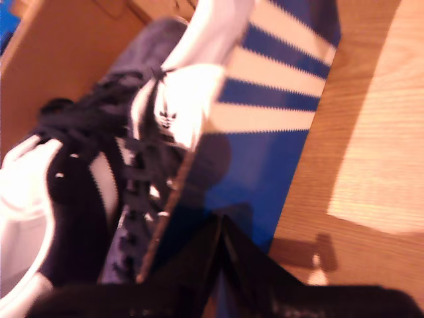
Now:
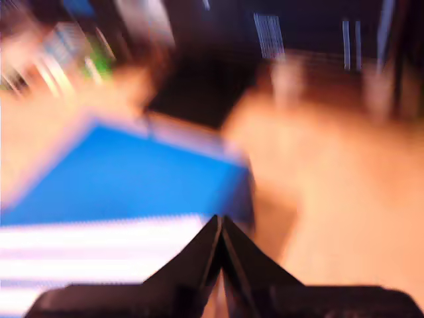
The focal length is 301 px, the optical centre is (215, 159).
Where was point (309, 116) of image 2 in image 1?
out of view
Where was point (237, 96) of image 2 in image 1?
out of view
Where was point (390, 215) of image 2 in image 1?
out of view
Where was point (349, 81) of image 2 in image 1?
out of view
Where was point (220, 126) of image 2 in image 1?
out of view
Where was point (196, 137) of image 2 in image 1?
out of view
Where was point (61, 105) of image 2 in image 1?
out of view
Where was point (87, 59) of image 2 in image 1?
out of view
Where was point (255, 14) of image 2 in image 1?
out of view
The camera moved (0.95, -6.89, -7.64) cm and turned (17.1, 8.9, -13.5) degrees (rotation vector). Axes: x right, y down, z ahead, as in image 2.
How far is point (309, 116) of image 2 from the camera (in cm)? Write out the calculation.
In image 1: out of view, so can't triangulate
Estimated depth ≈ 42.4 cm
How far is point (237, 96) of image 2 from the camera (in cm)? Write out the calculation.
In image 1: out of view, so can't triangulate
Estimated depth ≈ 48.0 cm
